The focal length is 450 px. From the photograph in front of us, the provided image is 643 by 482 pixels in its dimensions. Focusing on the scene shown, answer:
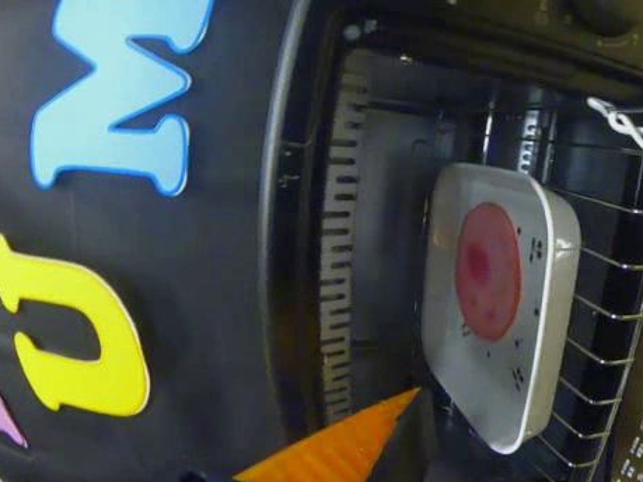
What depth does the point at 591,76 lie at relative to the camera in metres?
0.13

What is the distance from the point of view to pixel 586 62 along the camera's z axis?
0.411ft

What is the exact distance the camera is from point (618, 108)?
13.4cm

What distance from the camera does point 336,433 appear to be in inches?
4.97
